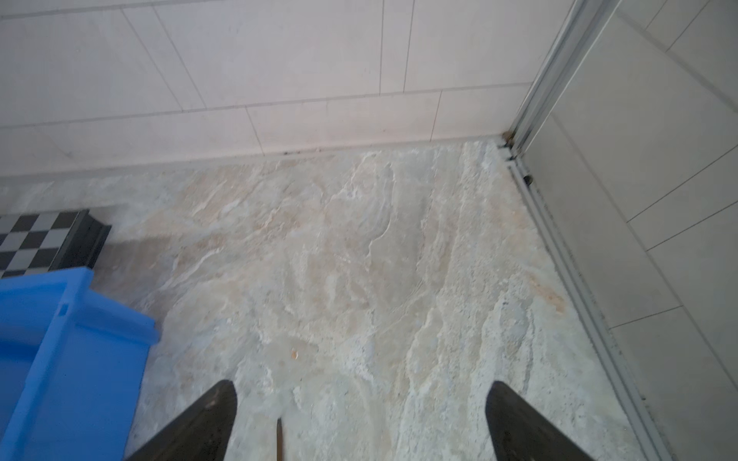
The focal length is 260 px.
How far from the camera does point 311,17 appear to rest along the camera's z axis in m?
0.319

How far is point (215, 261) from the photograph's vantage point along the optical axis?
371 millimetres

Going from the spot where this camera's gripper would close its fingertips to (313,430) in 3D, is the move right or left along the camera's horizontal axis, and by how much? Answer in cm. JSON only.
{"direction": "left", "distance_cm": 5.0}

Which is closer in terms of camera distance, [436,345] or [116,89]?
[436,345]

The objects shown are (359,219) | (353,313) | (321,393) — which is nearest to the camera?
(321,393)

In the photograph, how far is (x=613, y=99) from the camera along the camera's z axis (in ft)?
0.993

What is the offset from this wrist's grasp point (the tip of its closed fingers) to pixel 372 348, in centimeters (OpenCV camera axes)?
(1.2, 6.9, 20.3)

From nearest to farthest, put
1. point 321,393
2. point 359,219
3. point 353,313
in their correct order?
point 321,393 < point 353,313 < point 359,219

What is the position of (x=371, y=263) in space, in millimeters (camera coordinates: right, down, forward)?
(14, 34, 355)

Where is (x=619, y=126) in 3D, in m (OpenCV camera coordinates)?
(0.300, -0.121, 0.300)

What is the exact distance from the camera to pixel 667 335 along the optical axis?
0.879 ft

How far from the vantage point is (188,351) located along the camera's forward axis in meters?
0.307

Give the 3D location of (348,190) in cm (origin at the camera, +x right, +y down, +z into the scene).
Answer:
(-2.1, -7.2, 42.6)

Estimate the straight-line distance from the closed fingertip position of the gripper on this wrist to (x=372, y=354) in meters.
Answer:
0.213

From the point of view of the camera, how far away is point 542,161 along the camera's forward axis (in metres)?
0.410

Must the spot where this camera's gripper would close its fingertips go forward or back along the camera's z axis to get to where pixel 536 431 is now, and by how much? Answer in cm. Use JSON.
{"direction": "back", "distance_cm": 2.7}

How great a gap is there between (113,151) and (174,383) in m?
0.362

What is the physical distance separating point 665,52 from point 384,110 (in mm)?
313

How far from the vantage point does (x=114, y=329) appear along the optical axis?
262 millimetres

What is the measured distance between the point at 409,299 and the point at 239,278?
23.0 cm

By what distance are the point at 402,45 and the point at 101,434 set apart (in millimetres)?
526

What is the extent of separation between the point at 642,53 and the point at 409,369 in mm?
397

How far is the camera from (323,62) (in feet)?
1.179

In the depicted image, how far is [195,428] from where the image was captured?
71mm

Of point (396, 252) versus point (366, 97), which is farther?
point (366, 97)

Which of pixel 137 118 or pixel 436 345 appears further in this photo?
pixel 137 118

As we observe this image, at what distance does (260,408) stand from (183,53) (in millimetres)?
408
